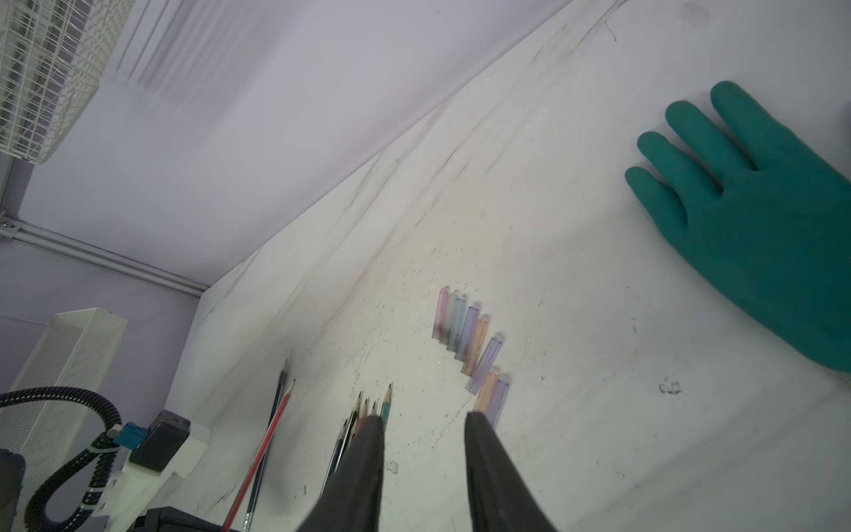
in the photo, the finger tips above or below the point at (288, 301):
below
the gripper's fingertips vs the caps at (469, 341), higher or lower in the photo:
lower
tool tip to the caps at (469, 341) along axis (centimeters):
15
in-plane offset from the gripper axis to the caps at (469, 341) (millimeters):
42 right, 91 down
